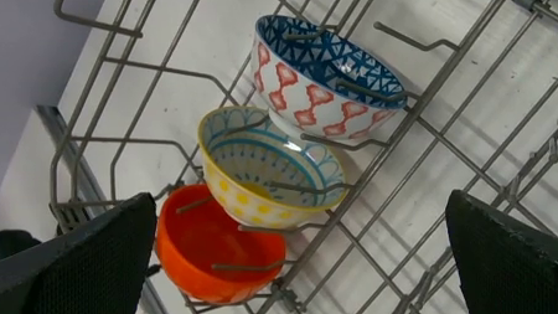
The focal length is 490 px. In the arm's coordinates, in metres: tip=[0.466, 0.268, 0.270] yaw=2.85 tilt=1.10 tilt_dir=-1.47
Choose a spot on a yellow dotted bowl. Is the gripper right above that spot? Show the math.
Yellow dotted bowl: pixel (251, 155)
Where the gripper would land: (508, 180)
Gap right in the picture ≈ -0.194 m
Gap up in the picture ≈ 0.020 m
Picture right, in the arm's axes = (cos(yaw), sin(yaw)) = (cos(2.85), sin(2.85)) = (-0.958, 0.287)
Picture up, in the arm's axes = (-sin(yaw), cos(yaw)) = (-0.287, -0.958)
Move = gap right × picture right + gap up × picture up = -0.194 × (-0.958, 0.287) + 0.020 × (-0.287, -0.958) = (0.180, -0.075) m
Target = tip + move = (0.466, 0.268) + (0.180, -0.075) = (0.646, 0.193) m
Length of the move = √(0.180² + (-0.075)²) = 0.195 m
Lined up (within 0.02 m)? 0.195 ≥ 0.02, so no
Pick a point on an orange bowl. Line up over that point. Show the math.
Orange bowl: pixel (199, 238)
Where the gripper would land: (508, 180)
Gap right in the picture ≈ -0.219 m
Gap up in the picture ≈ -0.047 m
Picture right, in the arm's axes = (cos(yaw), sin(yaw)) = (cos(2.85), sin(2.85)) = (-0.958, 0.287)
Picture up, in the arm's axes = (-sin(yaw), cos(yaw)) = (-0.287, -0.958)
Move = gap right × picture right + gap up × picture up = -0.219 × (-0.958, 0.287) + (-0.047) × (-0.287, -0.958) = (0.223, -0.018) m
Target = tip + move = (0.466, 0.268) + (0.223, -0.018) = (0.689, 0.250) m
Length of the move = √(0.223² + (-0.018)²) = 0.224 m
Lined up before the move (within 0.02 m)? 0.224 ≥ 0.02, so no
